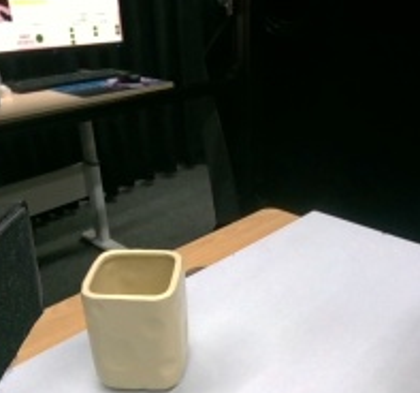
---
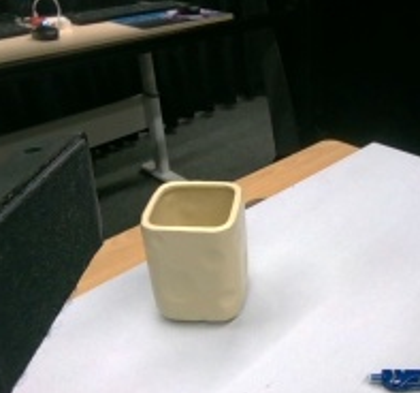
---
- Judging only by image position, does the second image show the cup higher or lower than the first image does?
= higher
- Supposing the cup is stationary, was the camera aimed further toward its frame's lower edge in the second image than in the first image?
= yes
